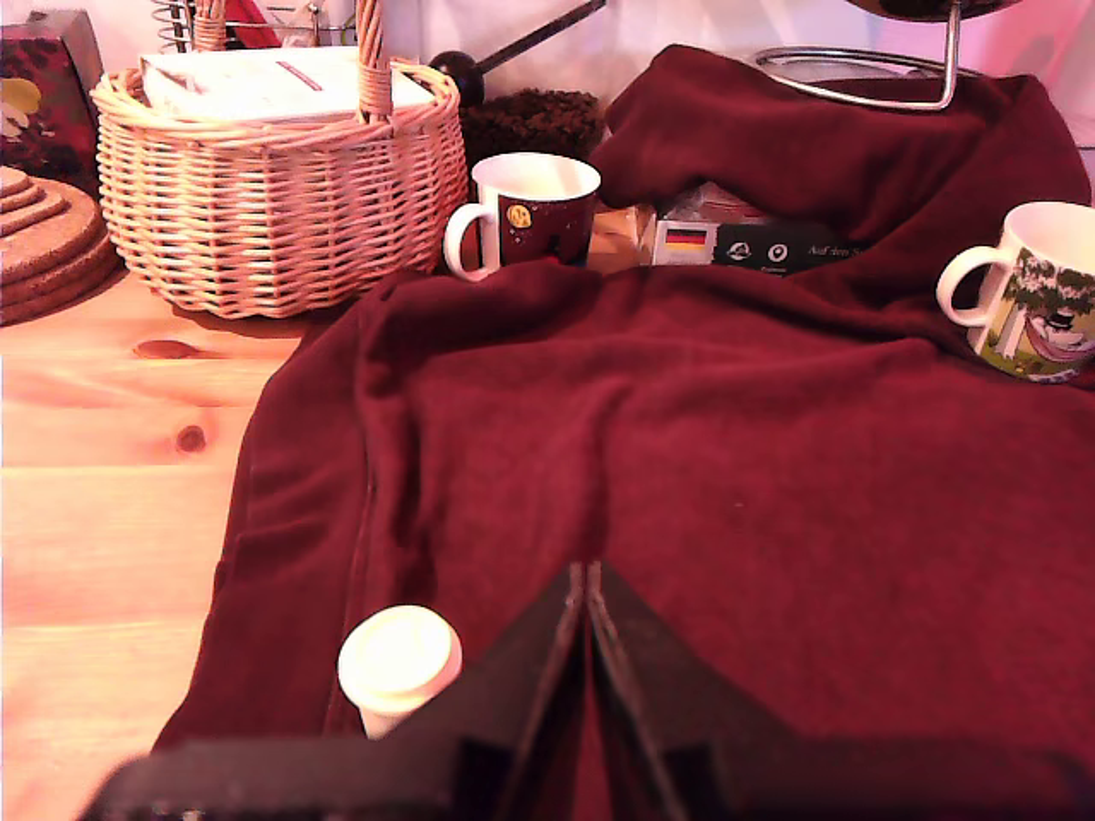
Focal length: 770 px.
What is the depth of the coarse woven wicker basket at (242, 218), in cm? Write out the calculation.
Physical span ≈ 21.5 cm
Opposite edges: (106, 224), (457, 119)
Span in the image = √((457 - 106)² + (224 - 119)²) = 366 px
Distance = focal length · physical span / span in the image = 770 · 21.5 / 366 = 45.2 cm
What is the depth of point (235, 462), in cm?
33.9
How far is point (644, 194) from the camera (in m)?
0.53
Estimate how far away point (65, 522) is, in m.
0.31
